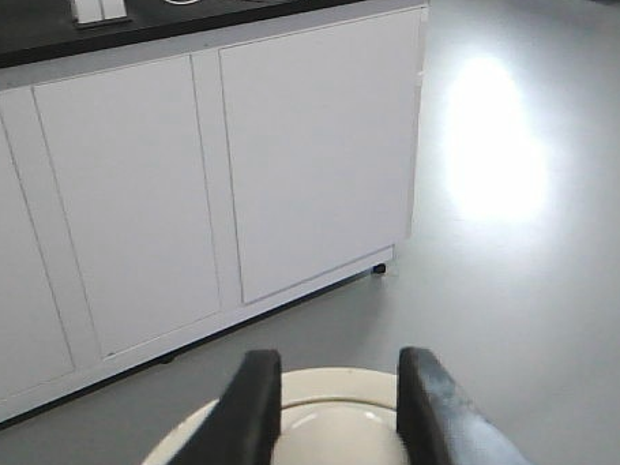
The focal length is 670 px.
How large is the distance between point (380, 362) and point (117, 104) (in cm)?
82.6

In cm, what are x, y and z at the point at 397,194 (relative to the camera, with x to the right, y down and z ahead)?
(22.4, -9.8, 170.9)

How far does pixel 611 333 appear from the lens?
164.6 centimetres

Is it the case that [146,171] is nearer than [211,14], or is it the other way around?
[211,14]

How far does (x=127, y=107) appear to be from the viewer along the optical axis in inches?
47.33

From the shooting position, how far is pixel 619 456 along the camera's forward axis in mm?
1340

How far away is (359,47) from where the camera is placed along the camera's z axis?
141.5 centimetres

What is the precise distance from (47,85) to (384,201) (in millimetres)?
862

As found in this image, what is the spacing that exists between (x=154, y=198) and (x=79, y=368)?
1.337 feet

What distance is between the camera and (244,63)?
128.6cm

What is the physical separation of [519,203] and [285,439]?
7.238ft

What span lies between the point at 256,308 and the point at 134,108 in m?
0.619

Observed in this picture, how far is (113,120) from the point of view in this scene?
3.941ft

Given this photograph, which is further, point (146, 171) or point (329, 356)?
point (329, 356)

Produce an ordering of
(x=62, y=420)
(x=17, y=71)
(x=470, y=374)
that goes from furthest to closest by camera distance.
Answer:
(x=470, y=374), (x=62, y=420), (x=17, y=71)

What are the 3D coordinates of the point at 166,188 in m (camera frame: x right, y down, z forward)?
(-0.278, -0.085, 1.329)

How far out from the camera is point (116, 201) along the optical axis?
128.3 centimetres

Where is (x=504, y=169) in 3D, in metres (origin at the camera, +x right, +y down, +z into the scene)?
(0.699, -0.225, 2.388)

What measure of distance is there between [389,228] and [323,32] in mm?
591

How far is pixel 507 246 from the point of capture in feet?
6.499

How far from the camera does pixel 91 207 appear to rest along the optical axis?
1263 millimetres

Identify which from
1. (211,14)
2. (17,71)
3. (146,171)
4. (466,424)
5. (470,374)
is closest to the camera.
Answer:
(466,424)

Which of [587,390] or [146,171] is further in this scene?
[587,390]
